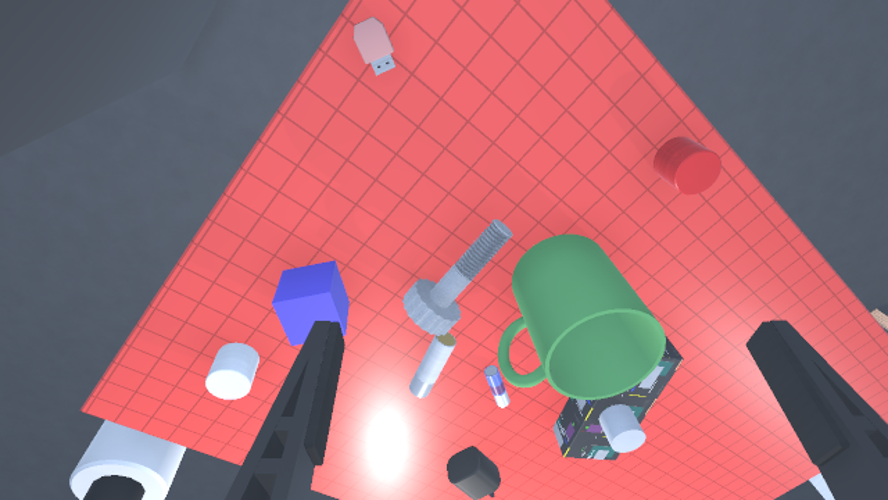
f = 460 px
Fingertips: closer than 56cm to the bolt? yes
do i go right to grab the battery at (432,364)? no
Estimate the distance between the camera and the cylinder at (232,371). Measure in centimeters. A rough figure will do. around 39cm
